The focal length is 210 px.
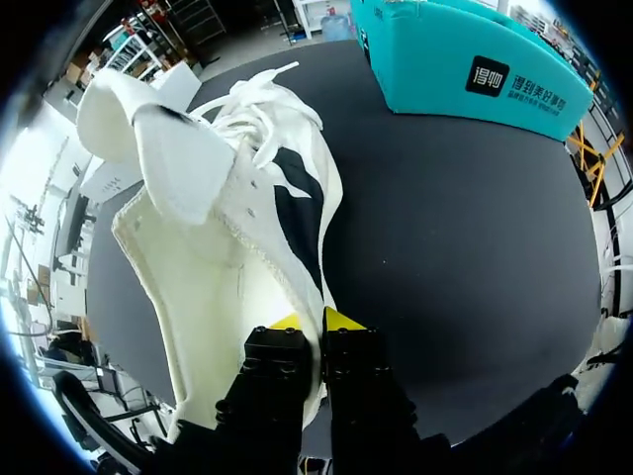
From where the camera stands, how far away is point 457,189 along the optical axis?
182 millimetres

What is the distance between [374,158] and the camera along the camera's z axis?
21.1 cm

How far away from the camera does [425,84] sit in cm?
16.9

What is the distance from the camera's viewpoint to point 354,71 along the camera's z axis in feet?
0.875

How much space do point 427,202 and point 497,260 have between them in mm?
99

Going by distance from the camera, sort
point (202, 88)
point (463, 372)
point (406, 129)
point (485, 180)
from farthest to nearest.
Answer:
point (202, 88) → point (406, 129) → point (485, 180) → point (463, 372)

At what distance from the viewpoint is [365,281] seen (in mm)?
179

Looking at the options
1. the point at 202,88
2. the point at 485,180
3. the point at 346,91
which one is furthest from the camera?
the point at 202,88

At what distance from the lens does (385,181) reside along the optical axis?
20.1cm

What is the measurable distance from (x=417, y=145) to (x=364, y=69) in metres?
0.187

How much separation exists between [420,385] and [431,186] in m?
0.197

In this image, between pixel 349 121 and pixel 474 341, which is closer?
pixel 474 341

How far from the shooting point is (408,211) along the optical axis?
0.616 ft

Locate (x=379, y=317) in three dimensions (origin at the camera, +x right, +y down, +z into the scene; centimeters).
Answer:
(5.4, 7.3, 16.7)

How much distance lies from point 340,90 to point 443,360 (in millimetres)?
358

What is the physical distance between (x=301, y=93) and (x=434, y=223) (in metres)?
0.265

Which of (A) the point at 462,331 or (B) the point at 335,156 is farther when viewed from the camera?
(B) the point at 335,156

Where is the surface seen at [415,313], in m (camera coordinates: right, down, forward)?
(0.086, 0.070, 0.161)

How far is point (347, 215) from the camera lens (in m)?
0.200

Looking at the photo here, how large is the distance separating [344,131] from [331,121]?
0.084 feet

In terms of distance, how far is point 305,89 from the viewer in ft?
0.895

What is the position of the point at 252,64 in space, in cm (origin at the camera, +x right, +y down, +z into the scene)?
(-15.2, -39.2, 35.1)

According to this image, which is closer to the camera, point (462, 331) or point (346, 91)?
point (462, 331)
